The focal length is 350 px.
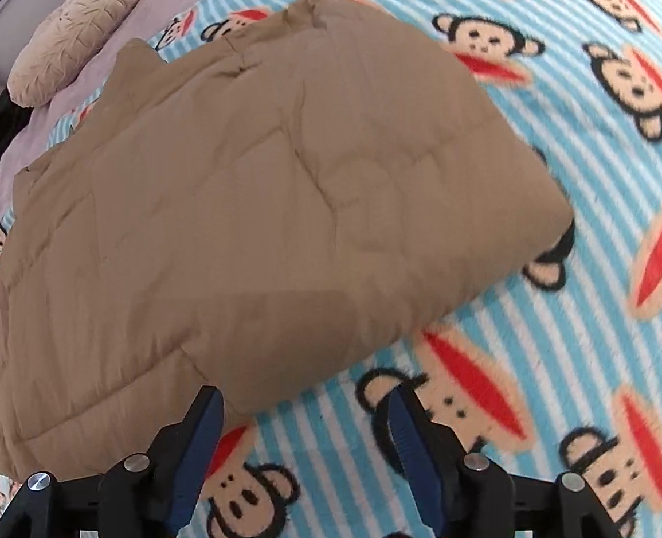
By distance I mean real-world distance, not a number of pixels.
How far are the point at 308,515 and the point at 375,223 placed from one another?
15.4 centimetres

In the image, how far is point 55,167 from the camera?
0.799 ft

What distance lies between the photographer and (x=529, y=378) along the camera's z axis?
0.144m

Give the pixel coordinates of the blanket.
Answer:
(630, 199)

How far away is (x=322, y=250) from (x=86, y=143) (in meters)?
0.251

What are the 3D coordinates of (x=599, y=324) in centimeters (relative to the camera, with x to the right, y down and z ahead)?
(13.5, 2.3, 13.7)

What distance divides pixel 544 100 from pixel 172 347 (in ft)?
0.819

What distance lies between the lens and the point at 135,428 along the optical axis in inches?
5.92

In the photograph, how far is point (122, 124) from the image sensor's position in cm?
23.5

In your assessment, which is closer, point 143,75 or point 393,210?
point 393,210

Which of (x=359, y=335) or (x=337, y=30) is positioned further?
(x=337, y=30)

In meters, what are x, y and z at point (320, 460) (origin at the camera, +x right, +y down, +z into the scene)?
(-0.004, 0.099, 0.165)

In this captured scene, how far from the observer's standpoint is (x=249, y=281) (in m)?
0.149

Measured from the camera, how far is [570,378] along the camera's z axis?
137 mm

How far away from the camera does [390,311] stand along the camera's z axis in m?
0.142

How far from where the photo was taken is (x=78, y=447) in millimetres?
157

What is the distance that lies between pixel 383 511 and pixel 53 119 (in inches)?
27.37

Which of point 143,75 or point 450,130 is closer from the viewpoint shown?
point 450,130
